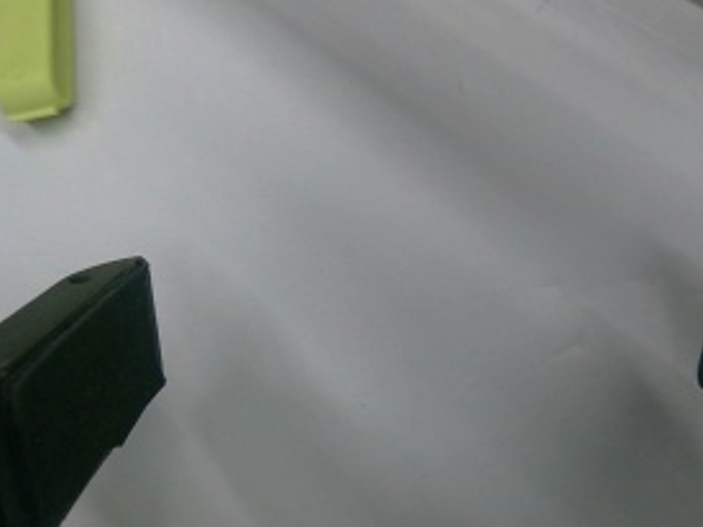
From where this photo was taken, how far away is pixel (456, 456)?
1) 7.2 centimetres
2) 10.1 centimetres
2)
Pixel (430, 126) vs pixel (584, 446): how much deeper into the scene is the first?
2.4 centimetres
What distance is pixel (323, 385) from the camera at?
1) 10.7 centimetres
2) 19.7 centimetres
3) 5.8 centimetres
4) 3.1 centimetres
1)
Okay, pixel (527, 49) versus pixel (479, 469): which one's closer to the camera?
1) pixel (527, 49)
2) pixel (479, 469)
2)
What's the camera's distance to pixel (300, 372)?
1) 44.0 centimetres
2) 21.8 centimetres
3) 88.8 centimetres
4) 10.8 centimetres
4)
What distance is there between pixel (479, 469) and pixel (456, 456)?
0.5 centimetres
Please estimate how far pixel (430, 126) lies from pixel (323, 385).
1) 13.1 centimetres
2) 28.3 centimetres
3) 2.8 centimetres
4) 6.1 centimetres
4)
